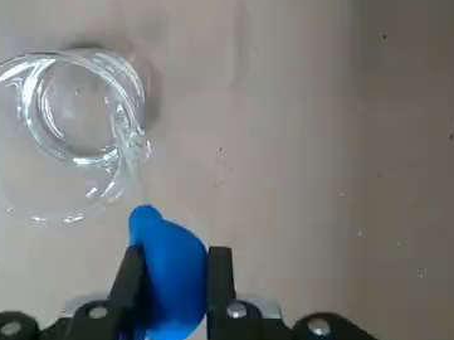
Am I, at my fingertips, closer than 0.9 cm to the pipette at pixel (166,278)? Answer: No.
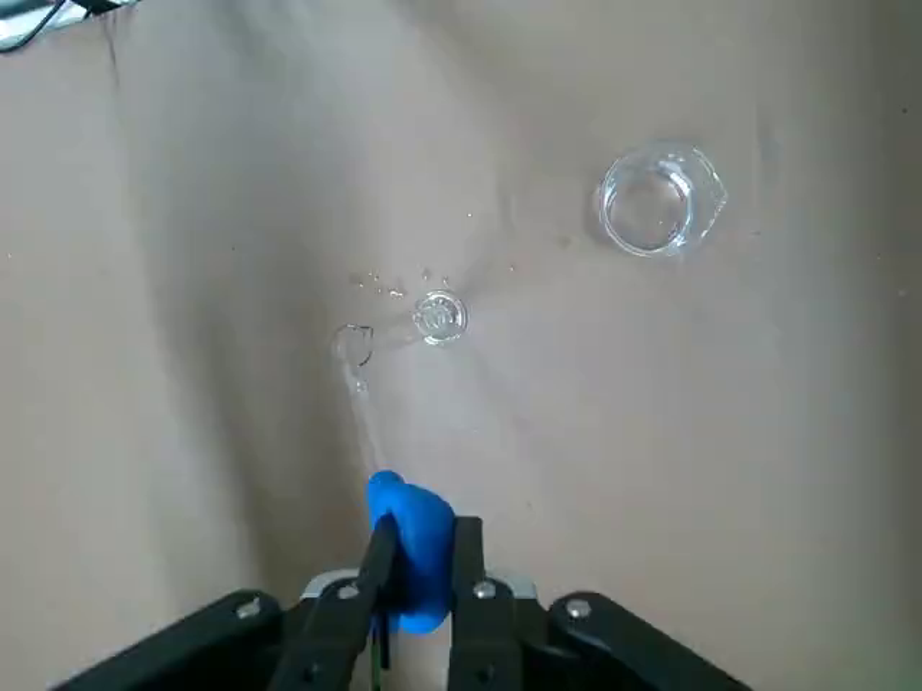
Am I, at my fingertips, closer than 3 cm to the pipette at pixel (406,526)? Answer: Yes.
